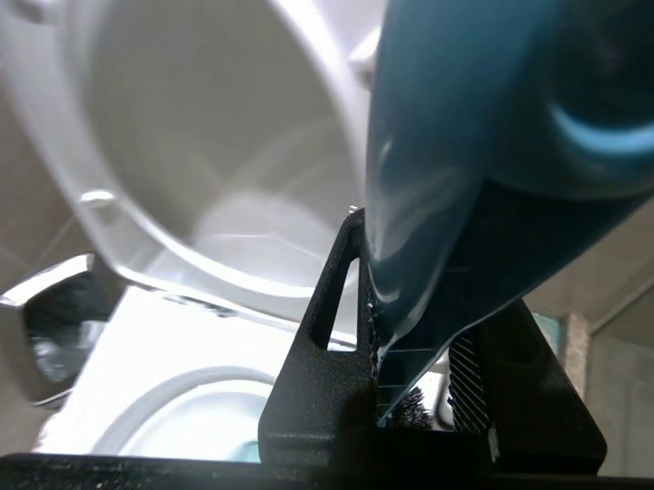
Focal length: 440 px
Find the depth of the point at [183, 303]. Estimated at 558 millimetres.
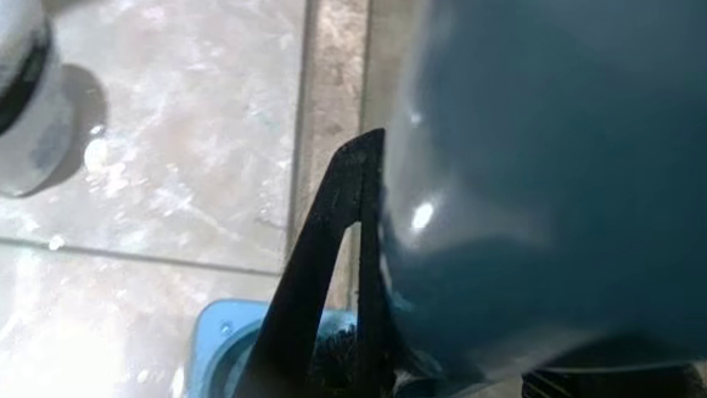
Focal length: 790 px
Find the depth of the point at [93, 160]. Estimated at 587 millimetres.
